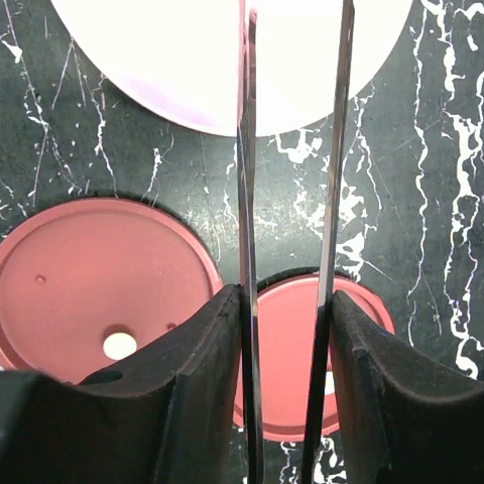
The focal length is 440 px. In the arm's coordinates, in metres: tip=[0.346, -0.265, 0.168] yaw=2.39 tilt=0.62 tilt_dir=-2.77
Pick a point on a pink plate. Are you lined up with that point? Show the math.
Pink plate: pixel (160, 44)
Going straight down, the gripper lands at: (219, 202)
Error right in the image ≈ -0.030 m
Error up in the image ≈ 0.094 m
Image right, in the arm's axes = (cos(yaw), sin(yaw)) = (cos(2.39), sin(2.39)) = (-0.731, 0.683)
Image up, in the arm's axes = (-sin(yaw), cos(yaw)) = (-0.683, -0.731)
Move = error right × image right + error up × image up = -0.030 × (-0.731, 0.683) + 0.094 × (-0.683, -0.731) = (-0.042, -0.089) m
New position = tip + move = (0.346, -0.265) + (-0.042, -0.089) = (0.304, -0.354) m
Distance to move = √((-0.042)² + (-0.089)²) = 0.098 m
Lined up (within 0.02 m)? 0.098 ≥ 0.02, so no
